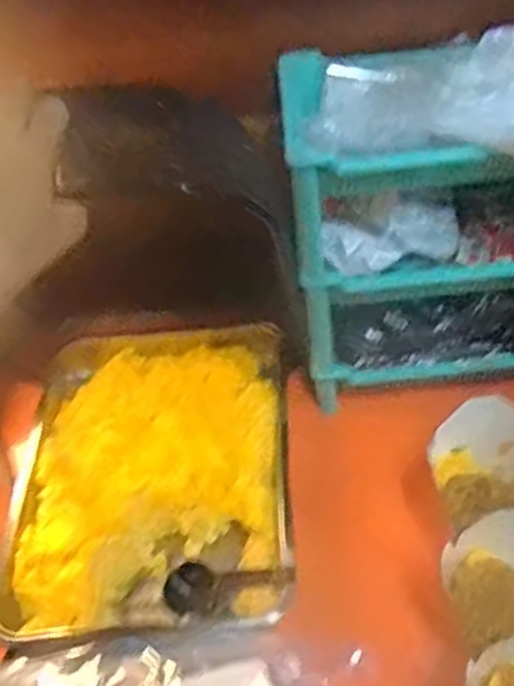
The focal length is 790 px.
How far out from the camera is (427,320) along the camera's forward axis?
2.875 feet

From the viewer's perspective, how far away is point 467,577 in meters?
0.652

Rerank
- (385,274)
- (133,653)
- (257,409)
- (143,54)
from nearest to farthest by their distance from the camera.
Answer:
1. (133,653)
2. (385,274)
3. (257,409)
4. (143,54)

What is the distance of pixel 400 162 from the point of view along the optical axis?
2.250 ft

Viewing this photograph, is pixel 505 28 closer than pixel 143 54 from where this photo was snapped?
Yes

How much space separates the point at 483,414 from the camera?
756mm

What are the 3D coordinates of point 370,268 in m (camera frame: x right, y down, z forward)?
(0.109, -0.071, 0.752)

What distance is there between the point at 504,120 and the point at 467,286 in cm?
18.9

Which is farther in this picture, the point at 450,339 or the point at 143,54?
the point at 143,54

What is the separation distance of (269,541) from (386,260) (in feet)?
0.973

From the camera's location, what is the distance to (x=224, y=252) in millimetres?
1080

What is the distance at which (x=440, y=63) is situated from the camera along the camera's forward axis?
76.6 cm

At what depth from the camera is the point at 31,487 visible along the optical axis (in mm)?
828

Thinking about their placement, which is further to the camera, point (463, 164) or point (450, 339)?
point (450, 339)

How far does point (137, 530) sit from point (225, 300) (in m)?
0.427

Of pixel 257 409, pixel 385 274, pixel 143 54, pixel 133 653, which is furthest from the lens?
pixel 143 54

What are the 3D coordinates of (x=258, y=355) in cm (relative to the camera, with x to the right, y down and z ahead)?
(0.2, 1.5, 91.9)

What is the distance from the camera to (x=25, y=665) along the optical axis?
67.1 cm

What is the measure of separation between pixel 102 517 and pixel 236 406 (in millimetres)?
184

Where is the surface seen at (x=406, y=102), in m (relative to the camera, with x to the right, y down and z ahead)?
(0.134, -0.215, 0.705)

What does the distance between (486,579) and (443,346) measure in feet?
0.983

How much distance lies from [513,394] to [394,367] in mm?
139

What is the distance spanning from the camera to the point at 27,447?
898 mm
